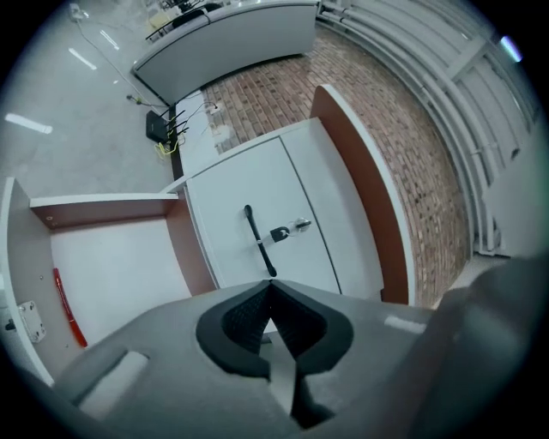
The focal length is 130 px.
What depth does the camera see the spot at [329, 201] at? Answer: ~7.3 in
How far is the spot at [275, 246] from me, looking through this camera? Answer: ~7.6 in
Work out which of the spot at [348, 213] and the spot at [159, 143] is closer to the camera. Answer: the spot at [348, 213]
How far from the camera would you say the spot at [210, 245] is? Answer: ~8.1 in
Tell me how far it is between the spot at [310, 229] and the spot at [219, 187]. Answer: ~6.4 in
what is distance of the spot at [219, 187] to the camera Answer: ~8.1 in
